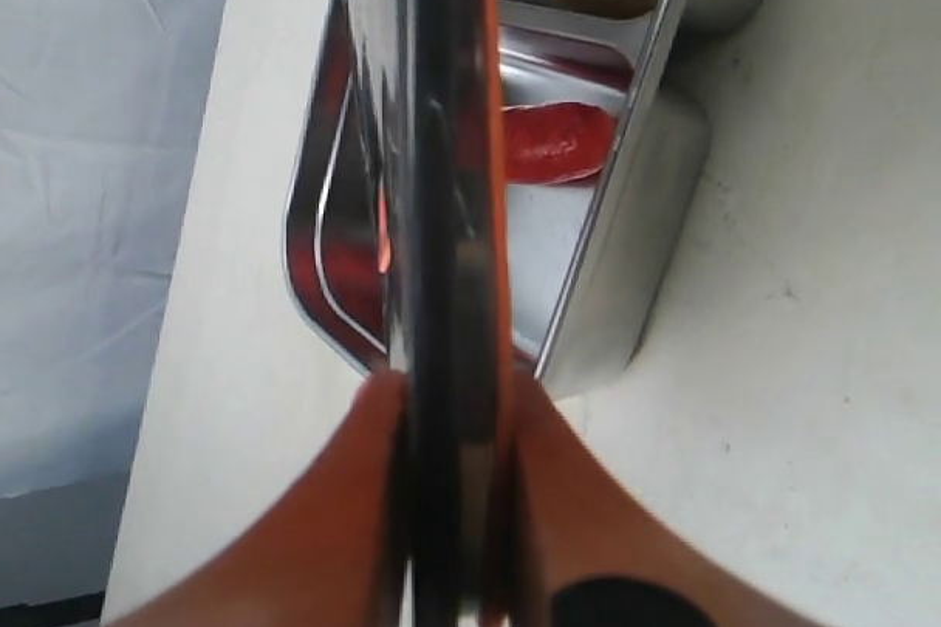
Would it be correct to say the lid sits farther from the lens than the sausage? no
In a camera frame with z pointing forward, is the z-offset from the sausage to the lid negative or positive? negative
